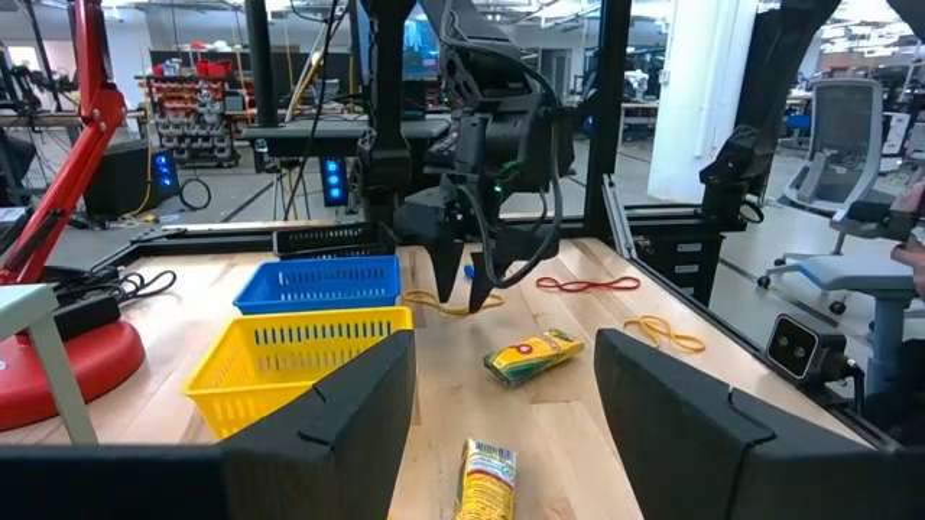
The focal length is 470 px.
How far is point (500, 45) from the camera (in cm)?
44.8
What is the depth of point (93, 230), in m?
4.08
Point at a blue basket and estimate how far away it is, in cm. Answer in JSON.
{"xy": [294, 286], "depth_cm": 53.1}
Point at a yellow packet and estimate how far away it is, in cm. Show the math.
Position in the image: (489, 461)
Endpoints: (460, 479), (513, 481)
Size in the image = sqrt((513 - 460)^2 + (481 - 479)^2) = 53 px
Actual size: about 3.2 cm
Distance = focal length * actual size / size in the image = 470 * 3.2 / 53 = 28.4 cm
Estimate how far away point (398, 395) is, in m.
0.09
